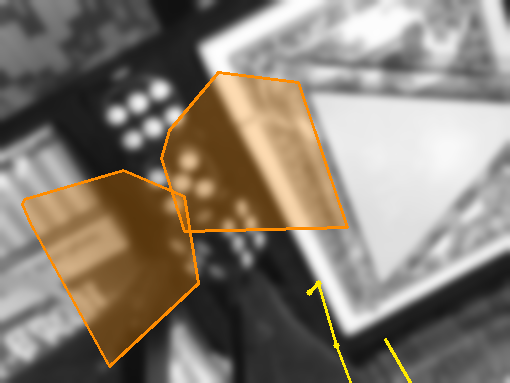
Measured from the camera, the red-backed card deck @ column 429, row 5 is 14.5cm away.
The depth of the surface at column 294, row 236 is 16.3cm.
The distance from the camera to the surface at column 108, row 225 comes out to 14.6cm.
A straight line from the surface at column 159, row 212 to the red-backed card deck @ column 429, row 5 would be 7.4cm long.
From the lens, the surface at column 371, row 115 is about 14.4cm away.
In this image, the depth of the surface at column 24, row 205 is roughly 13.8cm.
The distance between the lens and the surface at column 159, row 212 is 15.0cm.
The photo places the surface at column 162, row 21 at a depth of 13.1cm.
